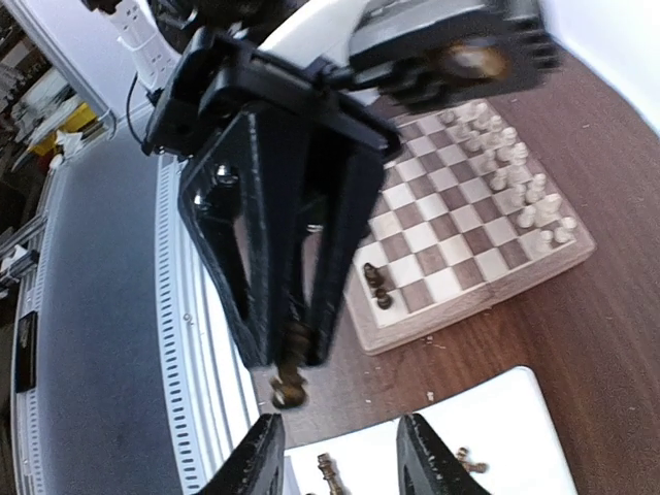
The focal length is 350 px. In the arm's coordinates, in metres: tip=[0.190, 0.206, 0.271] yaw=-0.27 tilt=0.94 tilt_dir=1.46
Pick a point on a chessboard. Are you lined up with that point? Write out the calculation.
Chessboard: pixel (448, 244)
Where the gripper would land if it went straight down: (397, 423)
Offset right in the image ≈ 0.070 m
Offset up in the image ≈ 0.181 m
Image right, in the arm's axes = (cos(yaw), sin(yaw)) = (cos(-0.27), sin(-0.27)) = (0.964, -0.267)
Image up, in the arm's axes = (-sin(yaw), cos(yaw)) = (0.267, 0.964)
Move = offset right · image right + offset up · image up = 0.070 · (0.964, -0.267) + 0.181 · (0.267, 0.964) = (0.116, 0.156) m
Target = tip + move = (0.190, 0.206) + (0.116, 0.156) = (0.306, 0.362) m
Length of the move = √(0.116² + 0.156²) = 0.194 m
Lined up (within 0.02 m)? 0.194 ≥ 0.02, so no
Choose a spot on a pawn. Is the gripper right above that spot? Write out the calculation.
Pawn: pixel (498, 183)
Where the gripper would land if it went straight down: (397, 423)
Offset right in the image ≈ 0.144 m
Offset up in the image ≈ 0.248 m
Image right, in the arm's axes = (cos(yaw), sin(yaw)) = (cos(-0.27), sin(-0.27)) = (0.964, -0.267)
Image up, in the arm's axes = (-sin(yaw), cos(yaw)) = (0.267, 0.964)
Move = offset right · image right + offset up · image up = 0.144 · (0.964, -0.267) + 0.248 · (0.267, 0.964) = (0.205, 0.201) m
Target = tip + move = (0.190, 0.206) + (0.205, 0.201) = (0.395, 0.407) m
Length of the move = √(0.205² + 0.201²) = 0.287 m
Lined up (within 0.02 m)? 0.287 ≥ 0.02, so no
